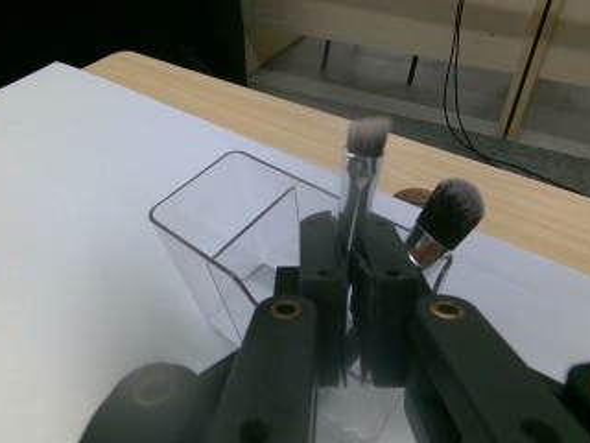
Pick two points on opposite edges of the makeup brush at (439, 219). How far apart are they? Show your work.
Physical size ≈ 1.8 cm
Endpoints: (424, 206), (462, 239)
Size in the image = √((462 − 424)² + (239 − 206)²) = 50 px
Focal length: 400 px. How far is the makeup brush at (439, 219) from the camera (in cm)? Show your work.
Depth = focal length × physical size / size in the image = 400 × 1.8 / 50 = 14.4 cm
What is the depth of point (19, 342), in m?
0.262
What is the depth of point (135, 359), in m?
0.247
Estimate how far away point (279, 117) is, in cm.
45.5
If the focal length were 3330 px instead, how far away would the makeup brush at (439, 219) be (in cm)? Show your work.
Depth = focal length × physical size / size in the image = 3330 × 1.8 / 50 = 119.9 cm
